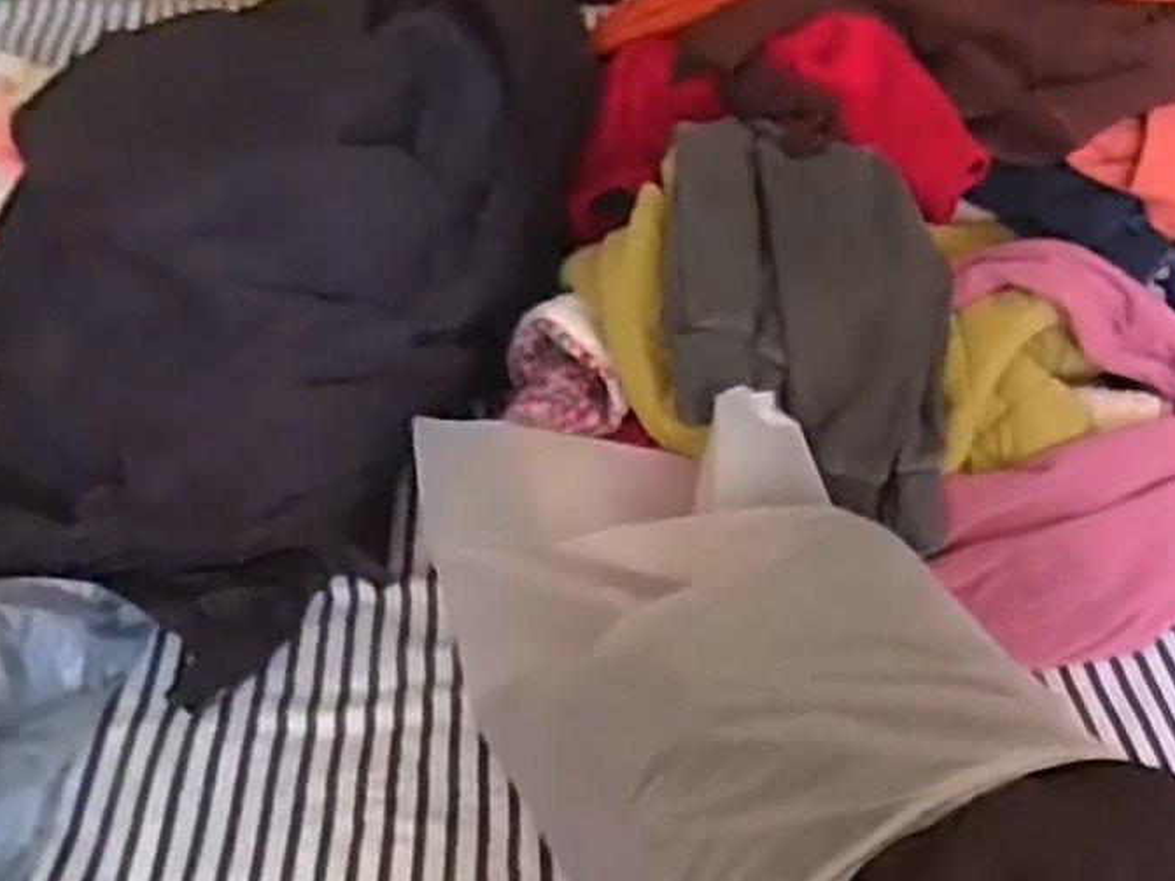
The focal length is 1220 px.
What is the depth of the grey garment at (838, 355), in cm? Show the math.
Edges: (681, 131), (930, 556)
Physical size ~ 35.0 cm
Apparent size = sqrt((930 - 681)**2 + (556 - 131)**2) = 493 px
Distance from the camera = focal length * physical size / apparent size = 1220 * 35.0 / 493 = 86.6 cm
